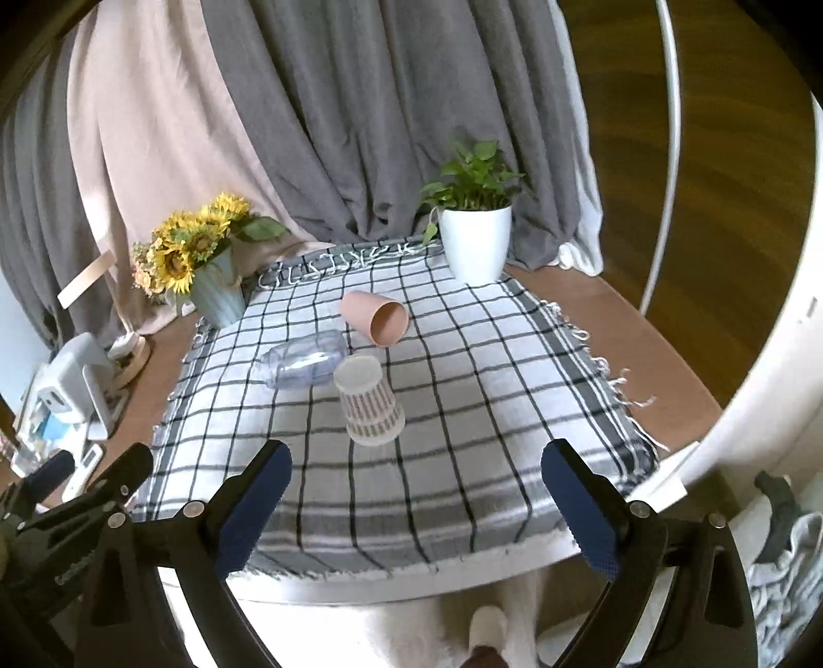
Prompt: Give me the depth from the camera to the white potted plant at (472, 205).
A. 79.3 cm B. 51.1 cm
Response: B

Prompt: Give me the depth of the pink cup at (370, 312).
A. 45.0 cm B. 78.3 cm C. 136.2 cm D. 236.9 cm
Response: A

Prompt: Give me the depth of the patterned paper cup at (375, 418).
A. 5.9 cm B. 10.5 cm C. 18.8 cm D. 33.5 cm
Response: D

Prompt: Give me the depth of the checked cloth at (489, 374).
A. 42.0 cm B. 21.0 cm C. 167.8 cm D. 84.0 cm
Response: A

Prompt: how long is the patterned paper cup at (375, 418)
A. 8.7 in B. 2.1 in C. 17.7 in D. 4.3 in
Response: D

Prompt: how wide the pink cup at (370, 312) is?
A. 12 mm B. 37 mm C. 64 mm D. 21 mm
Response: C

